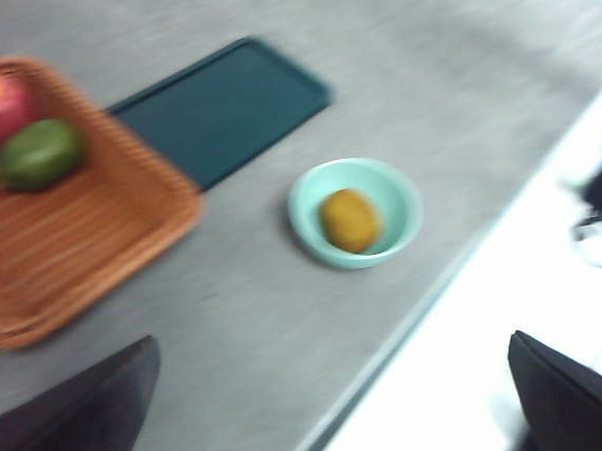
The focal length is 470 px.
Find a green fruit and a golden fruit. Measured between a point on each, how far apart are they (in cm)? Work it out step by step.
Green fruit: at (39, 153), depth ~ 43.4 cm
Golden fruit: at (349, 219), depth ~ 45.6 cm
Offset across the image ~ 28.9 cm
Depth offset = 45.6 - 43.4 = 2.2 cm
Distance = sqrt(offset across the image**2 + depth offset**2) = sqrt(28.9**2 + 2.2**2) = 29.0 cm
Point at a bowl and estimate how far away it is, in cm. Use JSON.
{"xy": [401, 195], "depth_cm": 49.4}
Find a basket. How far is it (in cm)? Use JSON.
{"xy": [89, 233], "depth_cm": 44.5}
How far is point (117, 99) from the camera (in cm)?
56.5
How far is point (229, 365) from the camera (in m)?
0.404
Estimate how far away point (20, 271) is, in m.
0.414
